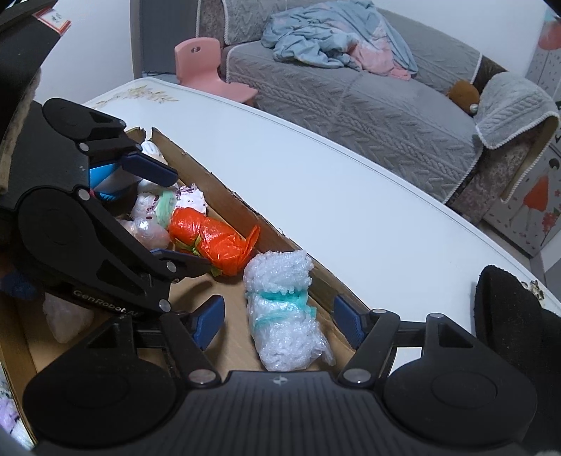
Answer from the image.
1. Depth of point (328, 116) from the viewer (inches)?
Roughly 38.4 inches
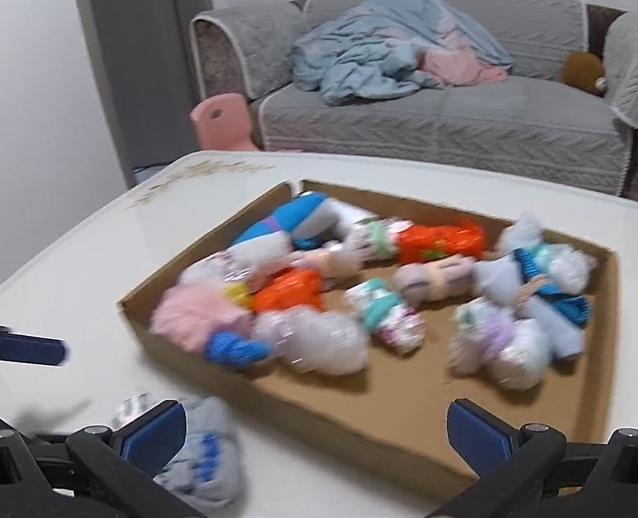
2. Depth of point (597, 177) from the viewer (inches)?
Roughly 38.8 inches
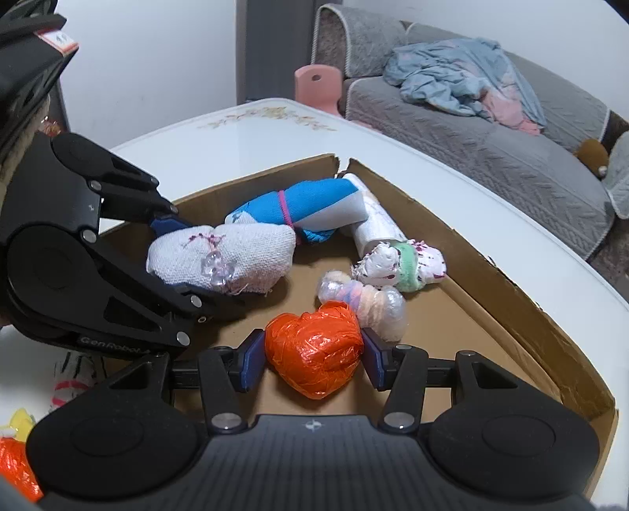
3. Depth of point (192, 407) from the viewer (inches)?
Roughly 5.3 inches
